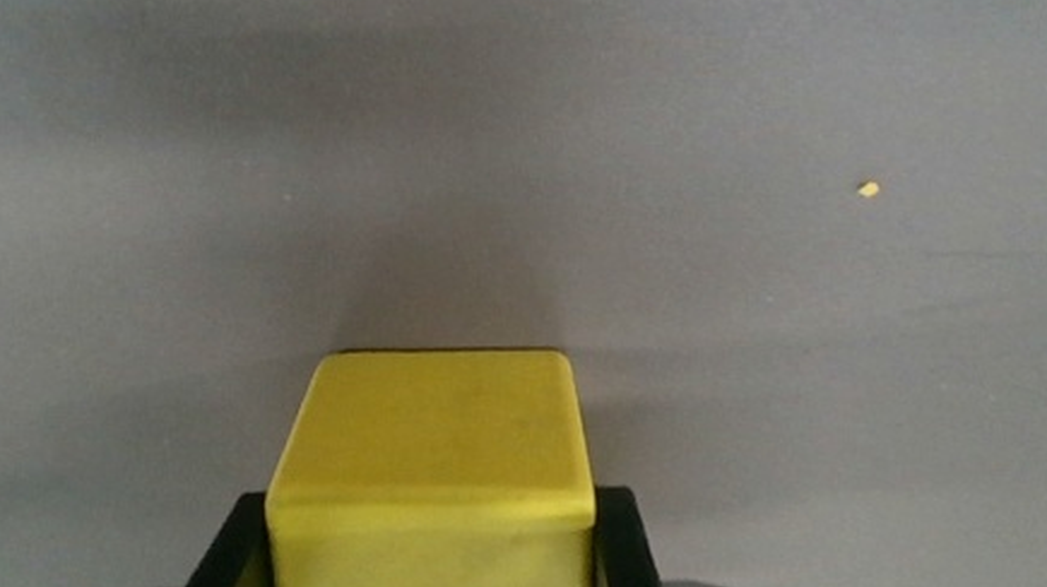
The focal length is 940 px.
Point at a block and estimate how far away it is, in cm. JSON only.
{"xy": [434, 446], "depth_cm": 14.9}
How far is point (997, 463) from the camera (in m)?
0.187
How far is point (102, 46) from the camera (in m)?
0.165
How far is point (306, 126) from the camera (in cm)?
16.9
